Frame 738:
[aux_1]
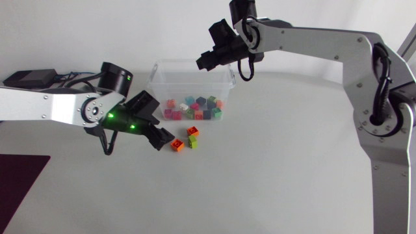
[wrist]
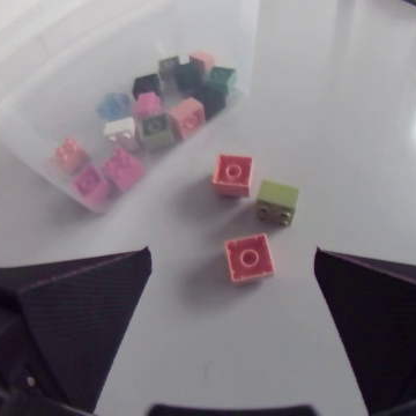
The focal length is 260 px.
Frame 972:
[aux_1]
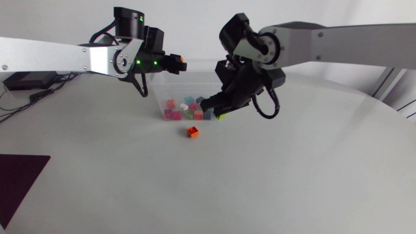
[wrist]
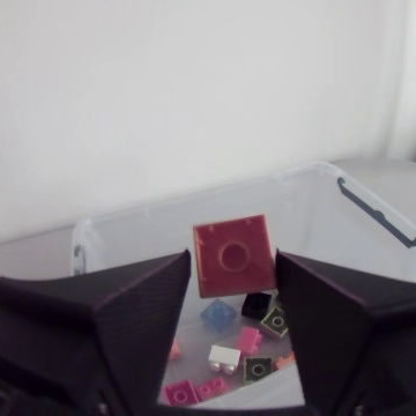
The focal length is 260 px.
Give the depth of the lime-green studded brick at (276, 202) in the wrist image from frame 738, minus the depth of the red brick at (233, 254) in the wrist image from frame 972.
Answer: 9.3 cm
